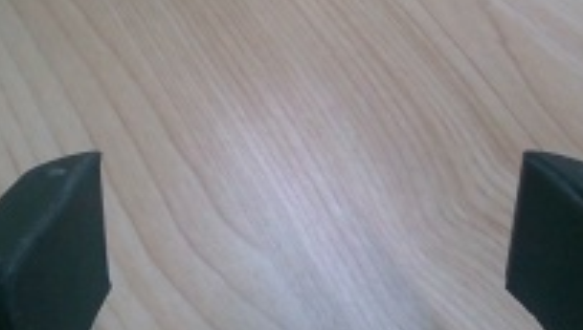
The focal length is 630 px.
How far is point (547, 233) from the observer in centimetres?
9.1

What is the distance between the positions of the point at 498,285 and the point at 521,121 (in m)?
0.046

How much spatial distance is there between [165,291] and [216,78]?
6.1 centimetres

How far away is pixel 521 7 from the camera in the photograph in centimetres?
18.3

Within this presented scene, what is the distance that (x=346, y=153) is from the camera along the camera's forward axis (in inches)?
6.14

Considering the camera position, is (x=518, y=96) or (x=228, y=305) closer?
(x=228, y=305)

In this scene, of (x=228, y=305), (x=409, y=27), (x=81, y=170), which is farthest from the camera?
(x=409, y=27)

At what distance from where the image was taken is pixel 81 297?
3.35 inches

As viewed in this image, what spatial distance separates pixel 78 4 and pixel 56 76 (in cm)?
2.8

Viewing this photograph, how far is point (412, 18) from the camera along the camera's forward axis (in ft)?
0.592

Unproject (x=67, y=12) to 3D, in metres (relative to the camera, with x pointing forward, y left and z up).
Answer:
(0.183, 0.068, 0.046)

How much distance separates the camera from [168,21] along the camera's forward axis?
181 mm

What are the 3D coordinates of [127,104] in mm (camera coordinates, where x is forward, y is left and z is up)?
(165, 44, 16)

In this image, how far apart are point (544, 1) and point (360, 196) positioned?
86 millimetres

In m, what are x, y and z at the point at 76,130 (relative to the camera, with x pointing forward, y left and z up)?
(0.161, 0.057, 0.009)

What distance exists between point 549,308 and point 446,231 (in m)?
0.054

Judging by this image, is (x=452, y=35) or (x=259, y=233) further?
(x=452, y=35)

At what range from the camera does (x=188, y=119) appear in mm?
162

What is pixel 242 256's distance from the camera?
142mm

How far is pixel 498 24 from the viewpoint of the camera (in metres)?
0.179

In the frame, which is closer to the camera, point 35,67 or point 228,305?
point 228,305

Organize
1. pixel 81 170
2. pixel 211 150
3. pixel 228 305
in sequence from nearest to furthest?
pixel 81 170
pixel 228 305
pixel 211 150

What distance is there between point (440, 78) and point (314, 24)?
0.039 metres
